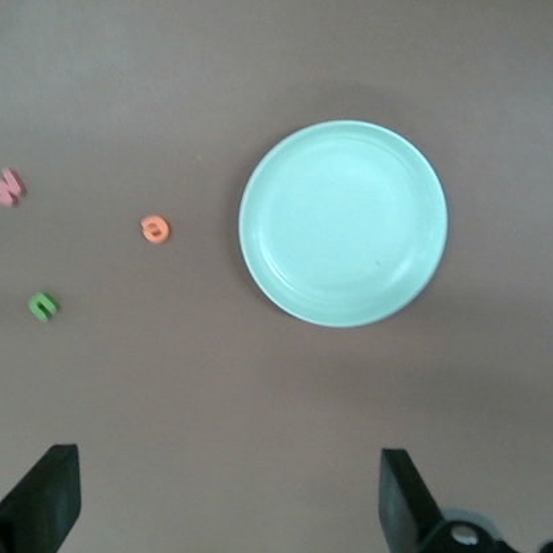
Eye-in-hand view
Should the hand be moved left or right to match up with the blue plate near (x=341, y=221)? Right.
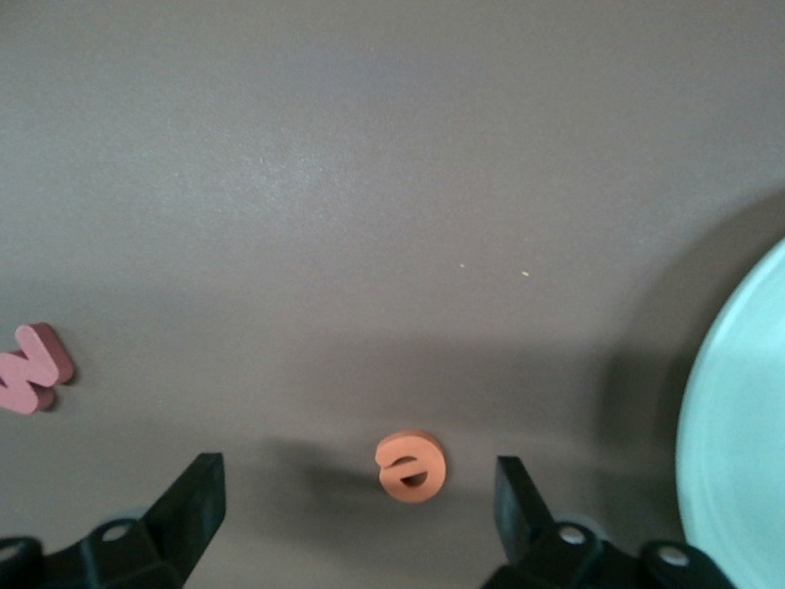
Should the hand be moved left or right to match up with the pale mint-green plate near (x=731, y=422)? Right.
